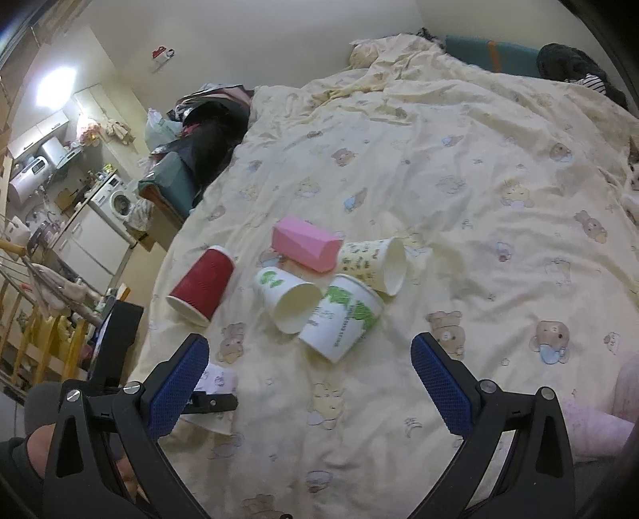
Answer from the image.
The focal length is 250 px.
- camera range to the surface at (x=298, y=315): 30.4 cm.
- which farther the surface at (x=272, y=161) or the surface at (x=358, y=224): The surface at (x=272, y=161).
- measured depth of the surface at (x=312, y=176): 51.8 cm.
- shallower of the surface at (x=445, y=414) and the surface at (x=129, y=153): The surface at (x=445, y=414).
- sensor-to-surface at (x=411, y=188) distance: 36.9 cm.
- the surface at (x=312, y=176) to the surface at (x=298, y=315) dist: 33.7 cm.
